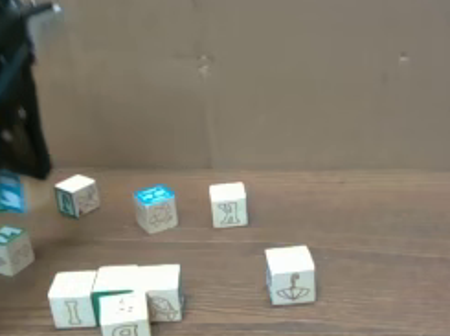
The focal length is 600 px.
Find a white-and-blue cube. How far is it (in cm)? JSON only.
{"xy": [157, 215], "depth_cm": 53.2}
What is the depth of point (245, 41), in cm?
59.0
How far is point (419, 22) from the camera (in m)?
0.54
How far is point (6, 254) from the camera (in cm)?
49.5
